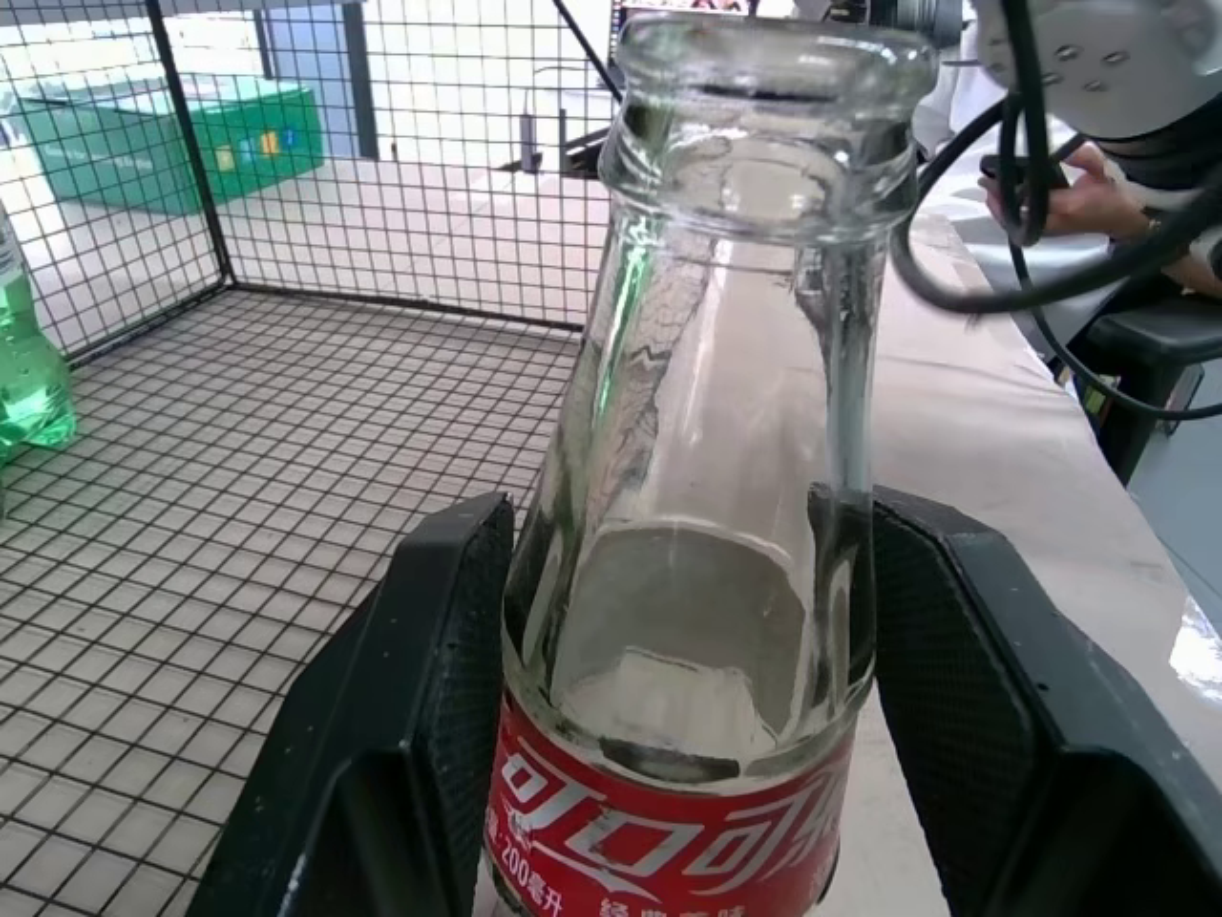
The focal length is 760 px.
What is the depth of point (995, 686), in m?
0.064
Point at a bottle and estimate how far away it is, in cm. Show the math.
Position in the image: (707, 772)
Endpoints: (547, 456), (870, 490)
Size in the image = √((870 − 547)² + (490 − 456)²) = 325 px
Real size ≈ 3.7 cm
Depth = focal length × real size ÷ size in the image = 760 × 3.7 ÷ 325 = 8.7 cm
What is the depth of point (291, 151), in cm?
64.1
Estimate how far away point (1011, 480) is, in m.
0.305
